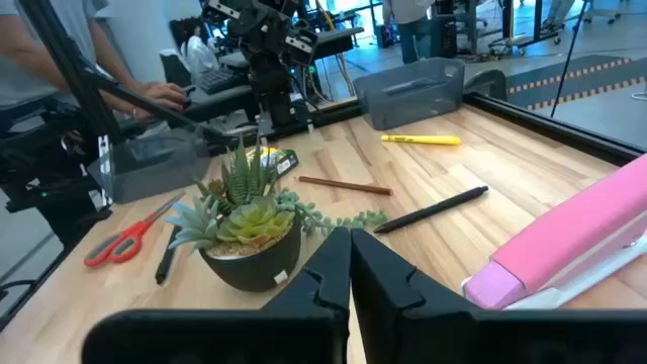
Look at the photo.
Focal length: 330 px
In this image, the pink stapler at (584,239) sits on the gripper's right.
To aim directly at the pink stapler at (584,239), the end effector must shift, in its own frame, down.
